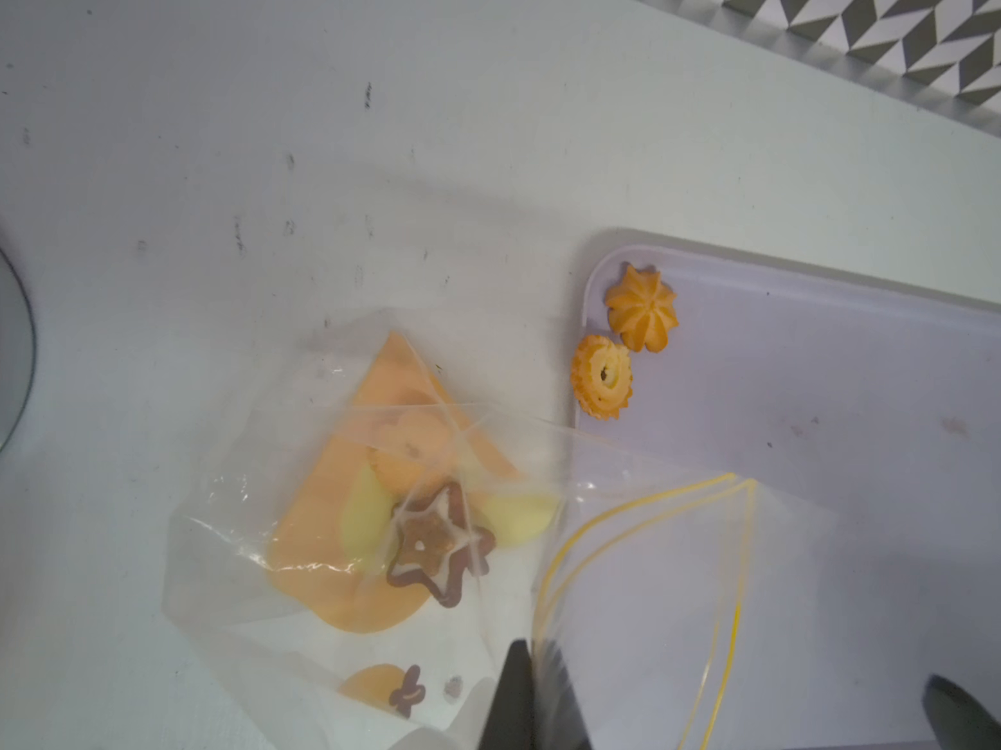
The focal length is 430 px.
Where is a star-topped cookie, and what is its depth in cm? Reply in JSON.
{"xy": [441, 544], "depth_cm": 20.8}
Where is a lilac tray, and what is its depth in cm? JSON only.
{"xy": [908, 410], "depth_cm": 28.8}
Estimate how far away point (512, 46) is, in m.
0.255
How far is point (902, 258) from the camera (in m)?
0.300
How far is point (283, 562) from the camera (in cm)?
20.1
